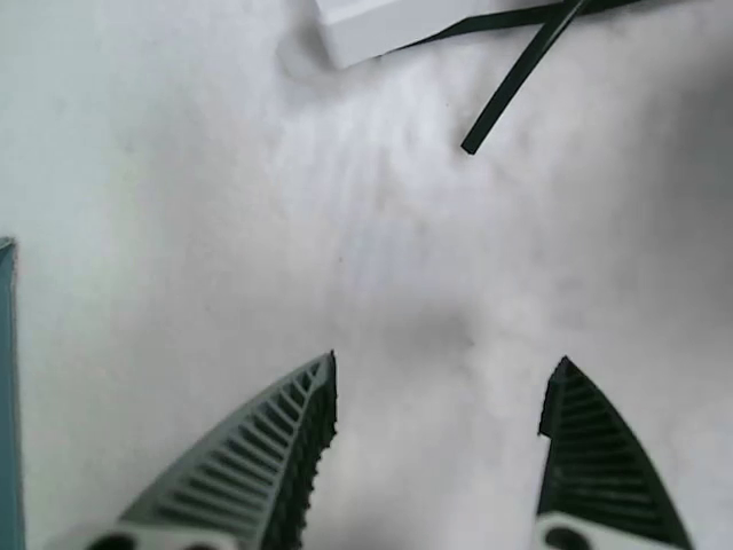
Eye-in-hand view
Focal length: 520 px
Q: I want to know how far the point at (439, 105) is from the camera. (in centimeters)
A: Close to 14.6cm.
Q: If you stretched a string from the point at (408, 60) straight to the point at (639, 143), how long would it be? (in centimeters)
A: Roughly 6.6cm in a straight line.
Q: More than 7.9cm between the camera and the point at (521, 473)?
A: yes
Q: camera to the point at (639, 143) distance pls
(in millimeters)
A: I'd say 136mm.
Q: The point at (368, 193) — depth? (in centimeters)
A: 14.9cm or so.
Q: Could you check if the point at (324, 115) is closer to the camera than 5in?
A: no
